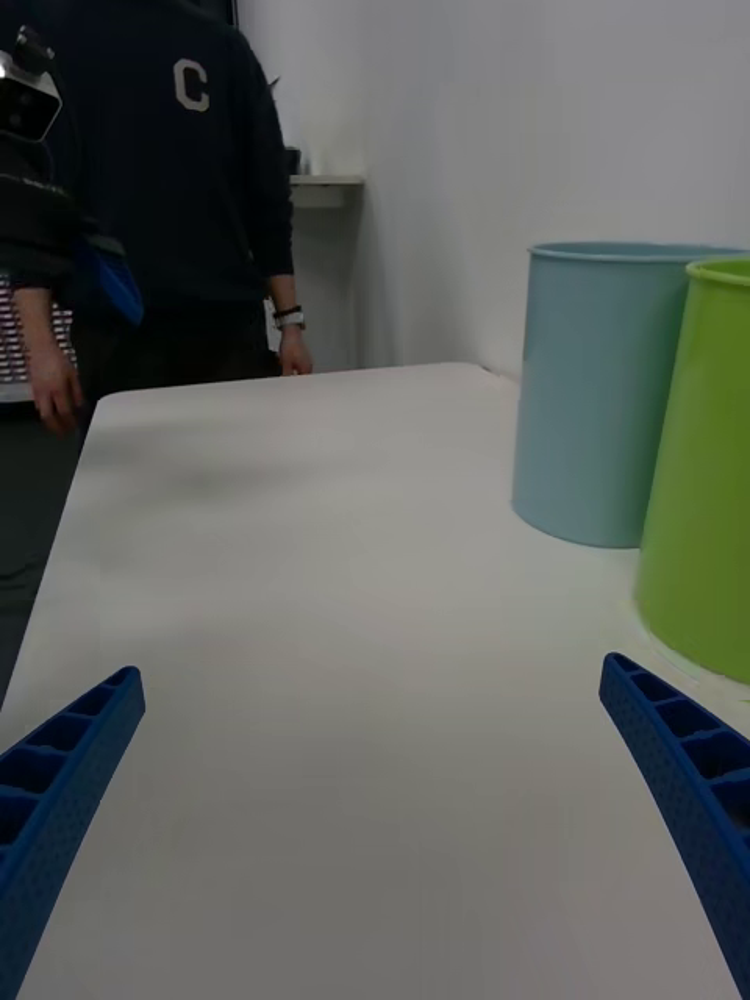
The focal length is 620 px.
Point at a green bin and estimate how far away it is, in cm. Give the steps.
Location: (694, 578)
Edge pixels: (692, 264), (692, 660)
Apparent size = 660 - 264 = 396 px
Physical size ≈ 22.8 cm
Depth = focal length · physical size / apparent size = 620 · 22.8 / 396 = 35.7 cm
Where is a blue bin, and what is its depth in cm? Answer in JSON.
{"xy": [600, 349], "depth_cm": 42.9}
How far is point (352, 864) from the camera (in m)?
0.26
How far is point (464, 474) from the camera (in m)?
0.63
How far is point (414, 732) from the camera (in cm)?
32.5
